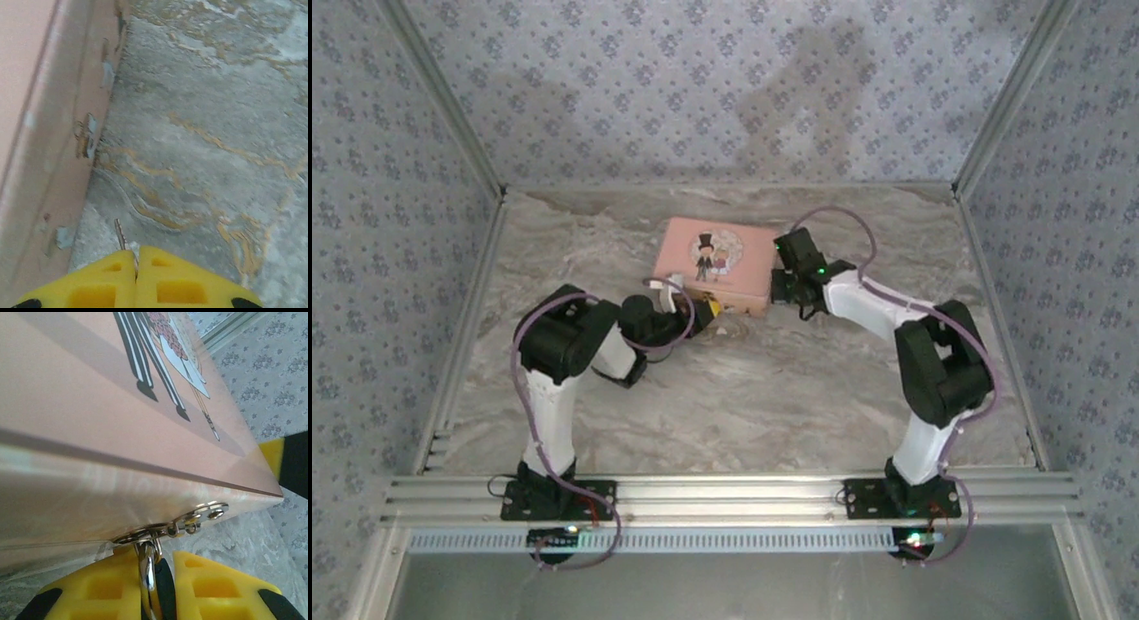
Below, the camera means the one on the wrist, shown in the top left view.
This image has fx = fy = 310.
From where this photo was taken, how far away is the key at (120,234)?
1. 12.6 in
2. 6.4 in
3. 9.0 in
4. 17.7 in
2.
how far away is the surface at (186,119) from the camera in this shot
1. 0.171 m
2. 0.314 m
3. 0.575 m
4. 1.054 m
1.
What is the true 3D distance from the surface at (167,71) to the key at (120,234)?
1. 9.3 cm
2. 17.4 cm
1.
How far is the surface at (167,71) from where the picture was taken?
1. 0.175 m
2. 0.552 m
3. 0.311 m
1.
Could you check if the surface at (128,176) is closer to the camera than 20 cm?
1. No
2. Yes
2.
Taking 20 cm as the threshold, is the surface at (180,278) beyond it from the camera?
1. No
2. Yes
1.
